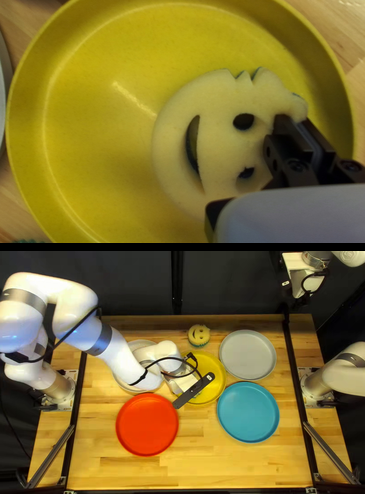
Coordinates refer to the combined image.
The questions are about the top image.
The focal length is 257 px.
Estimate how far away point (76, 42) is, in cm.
18.8
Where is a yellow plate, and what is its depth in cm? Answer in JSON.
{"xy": [104, 126], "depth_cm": 20.7}
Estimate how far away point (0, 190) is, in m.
0.242
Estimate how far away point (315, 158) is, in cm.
11.7
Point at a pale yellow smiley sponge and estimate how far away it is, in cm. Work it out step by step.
Location: (219, 109)
Opposite edges: (169, 197), (276, 75)
Size in pixels = √((276 − 169)² + (197 − 75)²) = 162 px
True size ≈ 10.7 cm
Depth = focal length × true size / size in pixels = 257 × 10.7 / 162 = 17.0 cm
